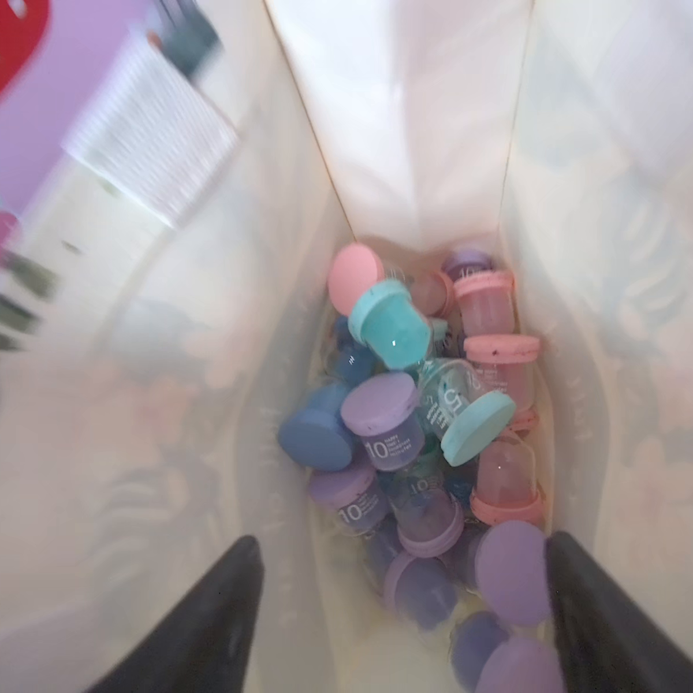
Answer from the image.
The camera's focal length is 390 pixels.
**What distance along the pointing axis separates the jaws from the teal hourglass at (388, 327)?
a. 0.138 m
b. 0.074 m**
a

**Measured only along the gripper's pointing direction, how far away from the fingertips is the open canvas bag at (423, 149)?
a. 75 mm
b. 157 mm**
b

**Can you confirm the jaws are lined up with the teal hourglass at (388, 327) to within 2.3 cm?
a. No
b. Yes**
b

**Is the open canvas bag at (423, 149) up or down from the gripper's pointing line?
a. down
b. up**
b

